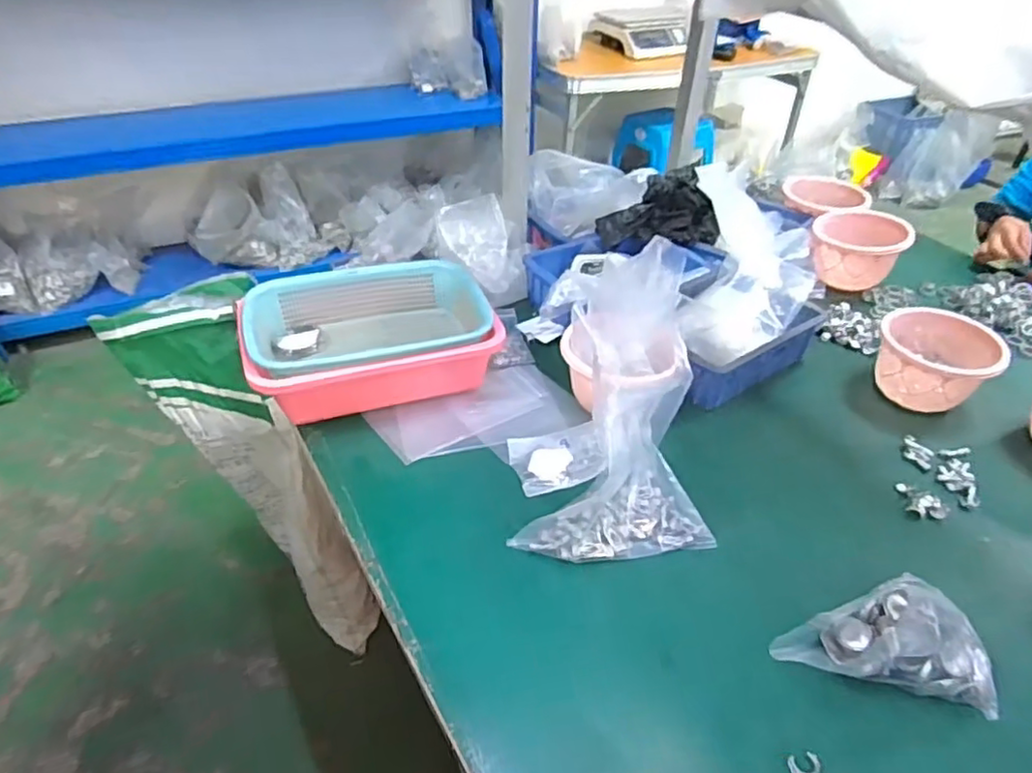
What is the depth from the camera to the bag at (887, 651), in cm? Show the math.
Edges: (770, 642), (998, 707)
True span across the view ≈ 21.0 cm
Span in the image = √((998 - 770)² + (707 - 642)²) = 237 px
Focal length ≈ 640 px
Distance from the camera = focal length · true span / span in the image = 640 · 21.0 / 237 = 56.7 cm
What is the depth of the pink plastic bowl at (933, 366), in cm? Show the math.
Edges: (874, 359), (1011, 358)
True span across the view ≈ 18.6 cm
Span in the image = √((1011 - 874)² + (359 - 358)²) = 137 px
Distance from the camera = focal length · true span / span in the image = 640 · 18.6 / 137 = 86.9 cm
